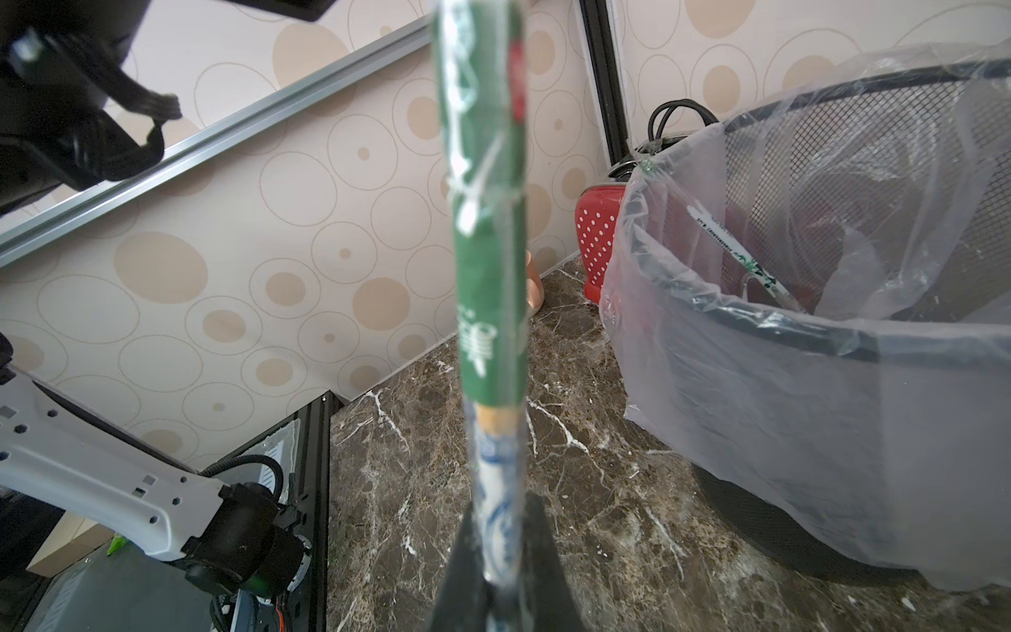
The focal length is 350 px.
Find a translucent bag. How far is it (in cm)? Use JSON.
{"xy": [844, 406], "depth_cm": 13.3}
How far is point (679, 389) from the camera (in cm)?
20.2
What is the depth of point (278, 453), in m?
0.63
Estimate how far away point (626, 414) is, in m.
0.38
